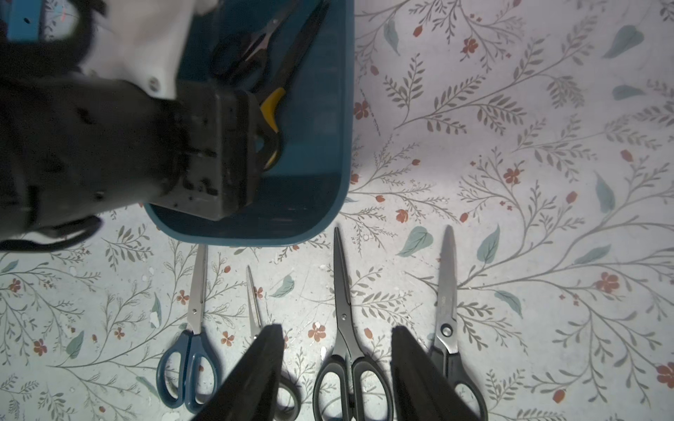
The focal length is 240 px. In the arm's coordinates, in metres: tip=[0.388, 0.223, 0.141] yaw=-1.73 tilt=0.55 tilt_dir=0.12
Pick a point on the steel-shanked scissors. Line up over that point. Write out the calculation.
Steel-shanked scissors: pixel (193, 347)
Spot straight below the gripper: (358, 274)
Offset right in the image ≈ -0.164 m
Offset up in the image ≈ -0.071 m
Image right, in the arm's axes = (cos(yaw), sin(yaw)) = (cos(-1.73), sin(-1.73)) = (-0.159, -0.987)
Image up, in the arm's axes = (-sin(yaw), cos(yaw)) = (0.987, -0.159)
Move = offset right * image right + offset up * image up = -0.164 * (-0.159, -0.987) + (-0.071) * (0.987, -0.159) = (-0.044, 0.173) m
New position = tip + move = (0.388, 0.223) + (-0.044, 0.173) = (0.344, 0.396) m
Length of the move = sqrt((-0.044)^2 + 0.173^2) = 0.179 m
Already lined up (within 0.02 m)? 0.179 >= 0.02, so no
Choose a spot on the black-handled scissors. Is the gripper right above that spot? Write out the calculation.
Black-handled scissors: pixel (347, 360)
Spot straight below the gripper: (358, 274)
Offset right in the image ≈ -0.011 m
Offset up in the image ≈ -0.073 m
Image right, in the arm's axes = (cos(yaw), sin(yaw)) = (cos(-1.73), sin(-1.73)) = (-0.159, -0.987)
Image up, in the arm's axes = (-sin(yaw), cos(yaw)) = (0.987, -0.159)
Move = offset right * image right + offset up * image up = -0.011 * (-0.159, -0.987) + (-0.073) * (0.987, -0.159) = (-0.070, 0.022) m
New position = tip + move = (0.388, 0.223) + (-0.070, 0.022) = (0.318, 0.245) m
Length of the move = sqrt((-0.070)^2 + 0.022^2) = 0.073 m
Lined up (within 0.02 m)? 0.073 >= 0.02, so no
